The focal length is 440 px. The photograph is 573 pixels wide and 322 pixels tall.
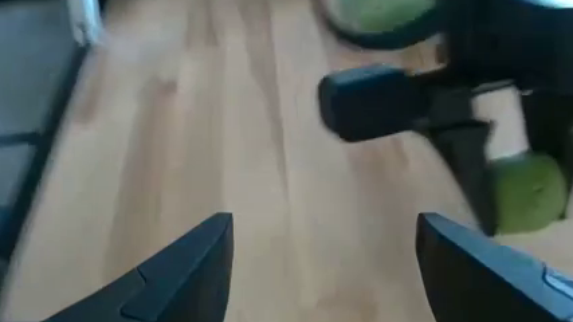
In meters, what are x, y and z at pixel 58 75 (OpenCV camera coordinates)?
(-0.221, -0.083, 0.430)

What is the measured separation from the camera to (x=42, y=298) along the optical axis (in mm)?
276

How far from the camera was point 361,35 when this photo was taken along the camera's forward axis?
40.0 centimetres

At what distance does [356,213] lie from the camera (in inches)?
11.48

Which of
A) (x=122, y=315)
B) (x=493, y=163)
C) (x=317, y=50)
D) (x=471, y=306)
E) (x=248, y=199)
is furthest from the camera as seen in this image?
(x=317, y=50)

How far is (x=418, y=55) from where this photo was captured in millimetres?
393

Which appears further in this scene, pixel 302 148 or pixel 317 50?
pixel 317 50

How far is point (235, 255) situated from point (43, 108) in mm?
251

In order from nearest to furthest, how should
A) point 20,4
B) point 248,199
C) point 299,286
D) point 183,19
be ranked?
point 299,286 < point 248,199 < point 183,19 < point 20,4

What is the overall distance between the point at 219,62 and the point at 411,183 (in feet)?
0.72

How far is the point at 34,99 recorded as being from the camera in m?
0.41

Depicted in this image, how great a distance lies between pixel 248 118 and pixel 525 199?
216 mm

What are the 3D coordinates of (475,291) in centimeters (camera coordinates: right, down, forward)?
(3.5, 2.4, 8.0)

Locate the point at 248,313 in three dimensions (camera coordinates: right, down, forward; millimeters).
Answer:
(-22, 89, 255)

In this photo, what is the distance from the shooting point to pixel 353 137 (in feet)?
0.65

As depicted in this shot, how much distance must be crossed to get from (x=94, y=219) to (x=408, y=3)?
1.002 ft

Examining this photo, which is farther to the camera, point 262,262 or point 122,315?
point 262,262

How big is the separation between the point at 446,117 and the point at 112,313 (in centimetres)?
17.6

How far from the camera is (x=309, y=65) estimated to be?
40.3cm

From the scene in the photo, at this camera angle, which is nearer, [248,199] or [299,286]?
[299,286]

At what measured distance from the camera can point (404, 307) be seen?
24.6cm

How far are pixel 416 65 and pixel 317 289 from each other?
225 mm

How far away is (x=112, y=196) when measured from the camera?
326 millimetres
